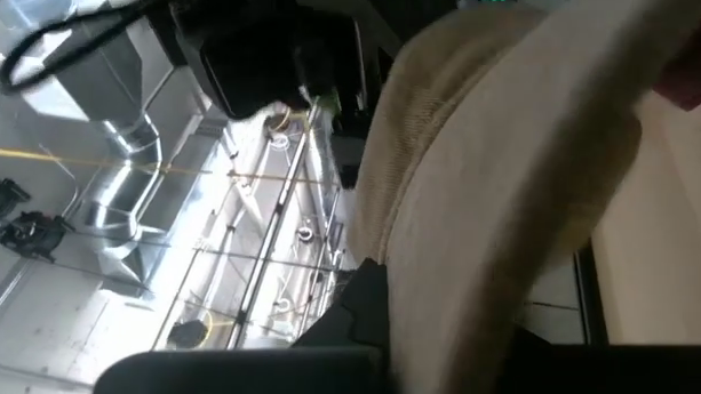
Prompt: Please tell me the depth of the point at <25, 360> as seen from the camera. In feet, please. Just the number.
Response: 6.4

Prompt: Tell me the distance from the viewpoint to the point at <276, 157>. In feet, please. Just the number.
Response: 12.8

Prompt: Measure the straight-line distance from the point at <25, 360> to the point at <104, 296>. In feet, please. Just the number.
Response: 1.5

Prompt: Of the point at <104, 296> and the point at <248, 195>, which is a longer way from the camera?
Response: point at <248, 195>

